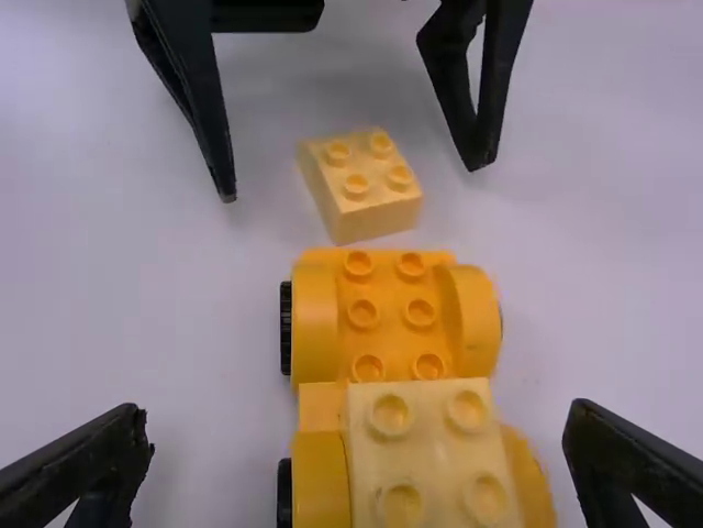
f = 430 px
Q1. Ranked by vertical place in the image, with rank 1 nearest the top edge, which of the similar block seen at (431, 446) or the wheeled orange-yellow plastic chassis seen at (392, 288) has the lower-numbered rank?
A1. the wheeled orange-yellow plastic chassis

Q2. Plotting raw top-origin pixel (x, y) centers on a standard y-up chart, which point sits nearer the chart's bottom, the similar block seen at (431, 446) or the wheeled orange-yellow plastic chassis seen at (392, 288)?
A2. the wheeled orange-yellow plastic chassis

